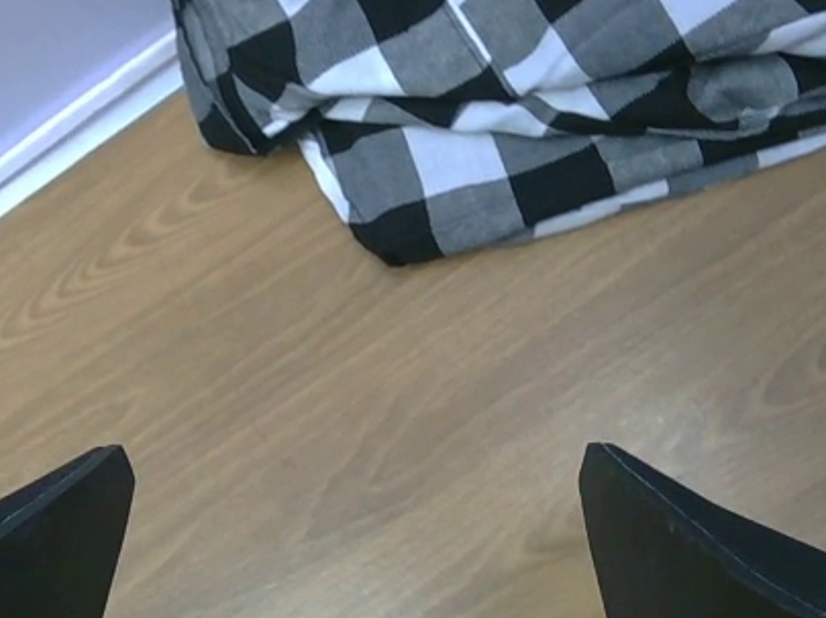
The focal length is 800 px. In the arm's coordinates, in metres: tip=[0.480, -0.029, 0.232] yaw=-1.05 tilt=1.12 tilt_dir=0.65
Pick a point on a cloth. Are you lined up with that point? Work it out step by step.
Cloth: pixel (496, 56)
Spot straight below the gripper: (500, 514)
Offset right in the picture ~ 0.013 m
Offset up in the picture ~ 0.198 m
Picture right, in the arm's axes = (cos(yaw), sin(yaw)) = (cos(-1.05), sin(-1.05)) = (0.498, -0.867)
Picture up, in the arm's axes = (-sin(yaw), cos(yaw)) = (0.867, 0.498)
Move = offset right * picture right + offset up * picture up = 0.013 * (0.498, -0.867) + 0.198 * (0.867, 0.498) = (0.178, 0.087) m
New position = tip + move = (0.480, -0.029) + (0.178, 0.087) = (0.658, 0.058) m
Length of the move = sqrt(0.178**2 + 0.087**2) = 0.198 m
Lined up (within 0.02 m)? 0.198 >= 0.02, so no
